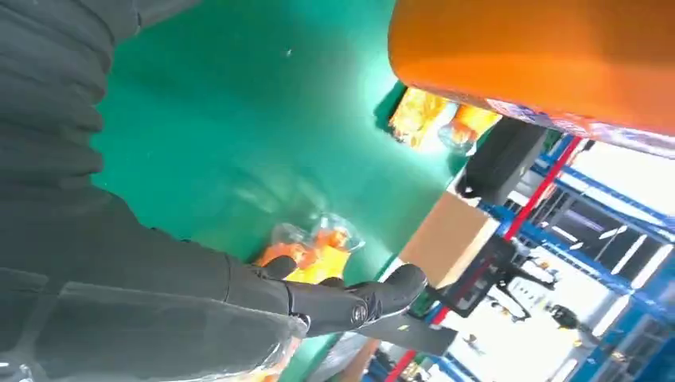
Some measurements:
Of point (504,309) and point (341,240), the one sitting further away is point (504,309).
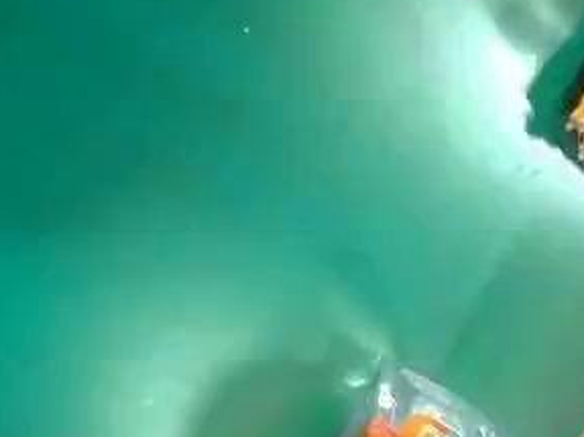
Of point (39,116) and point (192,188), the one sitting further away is point (192,188).
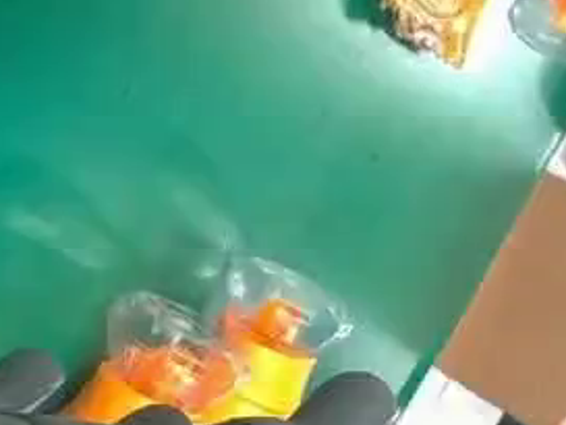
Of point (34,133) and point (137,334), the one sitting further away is point (137,334).
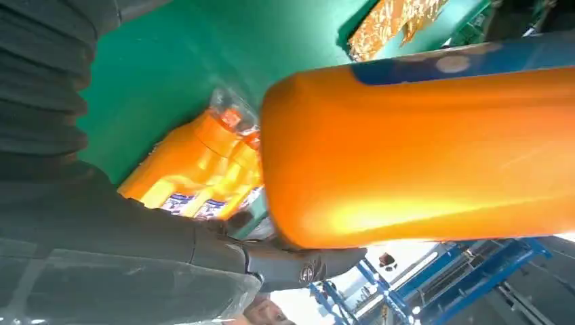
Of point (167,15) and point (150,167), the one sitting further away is point (150,167).
